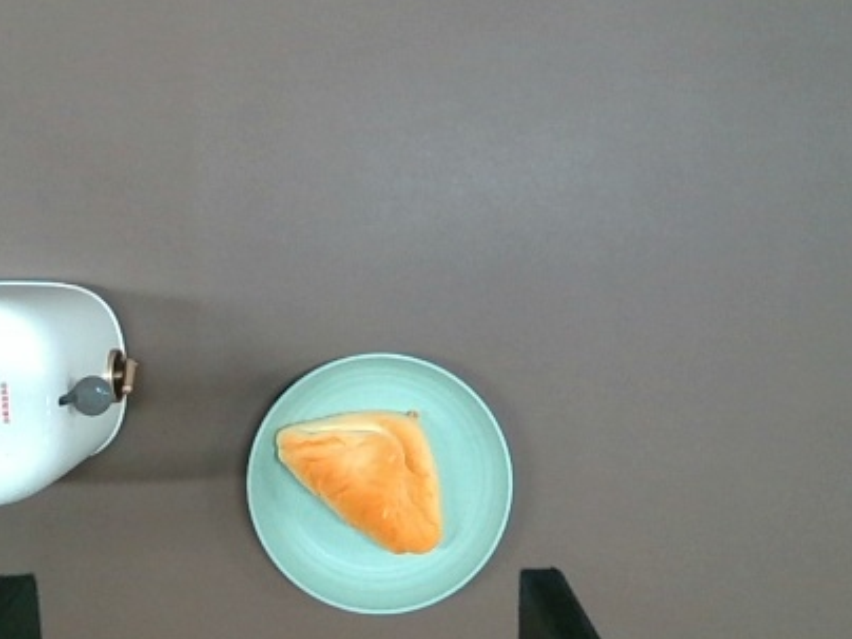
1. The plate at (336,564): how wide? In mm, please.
I'd put it at 202 millimeters.
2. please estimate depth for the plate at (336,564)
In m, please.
Approximately 0.630 meters.
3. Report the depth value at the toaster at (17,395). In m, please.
Maybe 0.471 meters.
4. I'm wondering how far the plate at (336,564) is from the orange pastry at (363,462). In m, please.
Best guess: 0.097 meters.
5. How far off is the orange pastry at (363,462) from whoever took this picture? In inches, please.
It's 23.3 inches away.
